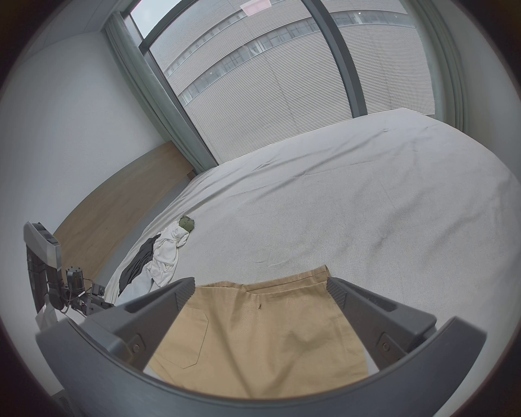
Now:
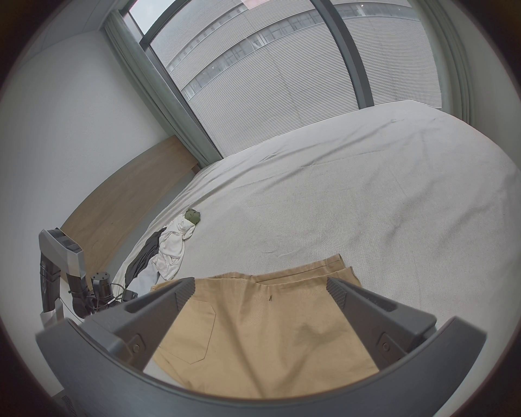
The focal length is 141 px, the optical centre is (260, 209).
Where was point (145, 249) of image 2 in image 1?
[139, 255]
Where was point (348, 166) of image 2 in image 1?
[339, 177]
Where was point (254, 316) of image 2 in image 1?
[244, 324]
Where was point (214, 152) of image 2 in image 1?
[210, 159]
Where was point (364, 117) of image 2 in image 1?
[357, 126]
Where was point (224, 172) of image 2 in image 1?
[218, 180]
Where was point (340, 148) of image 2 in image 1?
[332, 158]
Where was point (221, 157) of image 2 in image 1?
[217, 164]
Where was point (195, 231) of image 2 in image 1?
[188, 239]
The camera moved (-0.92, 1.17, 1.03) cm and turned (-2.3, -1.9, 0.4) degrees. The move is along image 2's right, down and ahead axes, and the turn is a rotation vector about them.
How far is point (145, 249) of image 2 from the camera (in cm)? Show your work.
In image 1: (139, 255)
Lens distortion: too large to triangulate
Depth by eye ≈ 53.2 cm
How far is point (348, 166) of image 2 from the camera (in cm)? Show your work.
In image 1: (339, 177)
Lens distortion: too large to triangulate
Depth by eye ≈ 34.7 cm
